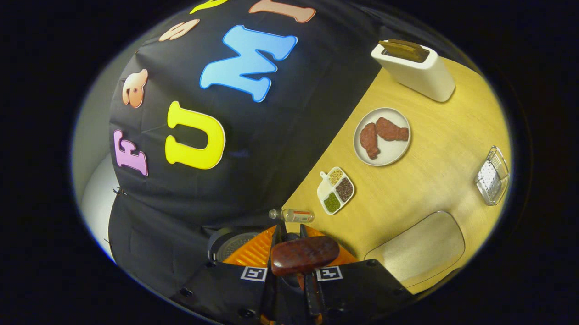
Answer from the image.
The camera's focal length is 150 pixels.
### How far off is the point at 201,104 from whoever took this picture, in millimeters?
493 millimeters

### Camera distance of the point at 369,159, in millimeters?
422 millimeters

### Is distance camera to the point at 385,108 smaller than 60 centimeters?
Yes

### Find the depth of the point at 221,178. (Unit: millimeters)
674 millimeters

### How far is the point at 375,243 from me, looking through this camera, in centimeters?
31.5 centimeters

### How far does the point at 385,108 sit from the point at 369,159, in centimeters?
20.1 centimeters

